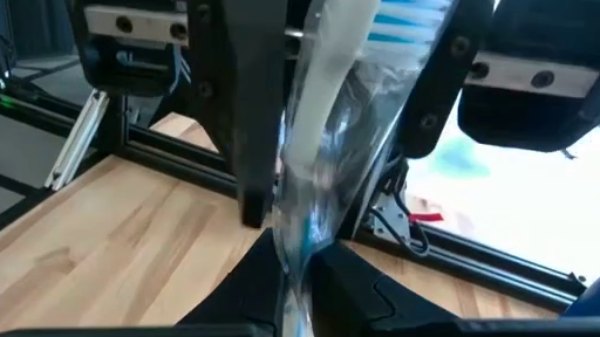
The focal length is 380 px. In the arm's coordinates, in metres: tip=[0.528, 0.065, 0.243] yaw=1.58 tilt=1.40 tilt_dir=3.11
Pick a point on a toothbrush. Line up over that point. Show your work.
Toothbrush: pixel (391, 41)
Going straight down, the gripper lands at: (300, 247)
Gap right in the picture ≈ 0.009 m
Gap up in the picture ≈ 0.009 m
Picture right, in the arm's axes = (cos(yaw), sin(yaw)) = (cos(1.58), sin(1.58)) = (-0.009, 1.000)
Picture up, in the arm's axes = (-sin(yaw), cos(yaw)) = (-1.000, -0.009)
Move = gap right × picture right + gap up × picture up = 0.009 × (-0.009, 1.000) + 0.009 × (-1.000, -0.009) = (-0.009, 0.009) m
Goal = tip + move = (0.528, 0.065) + (-0.009, 0.009) = (0.519, 0.074) m
Length of the move = √((-0.009)² + 0.009²) = 0.013 m
Lined up before moving (within 0.02 m)? 0.013 < 0.02, so yes
